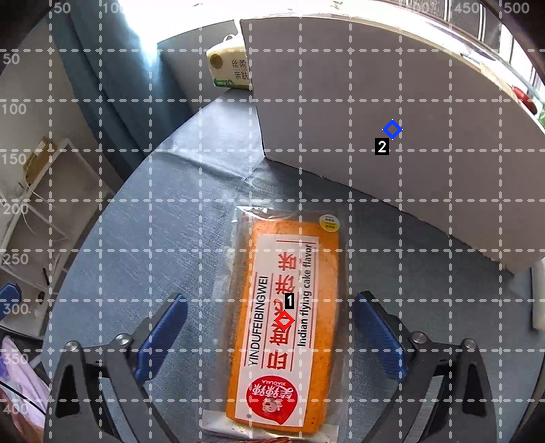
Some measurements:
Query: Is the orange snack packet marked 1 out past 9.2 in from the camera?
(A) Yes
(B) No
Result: B
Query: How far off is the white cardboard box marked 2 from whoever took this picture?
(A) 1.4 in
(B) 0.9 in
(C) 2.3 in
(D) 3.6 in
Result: D
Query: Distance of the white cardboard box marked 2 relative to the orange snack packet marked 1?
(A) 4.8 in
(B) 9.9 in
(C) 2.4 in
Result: A
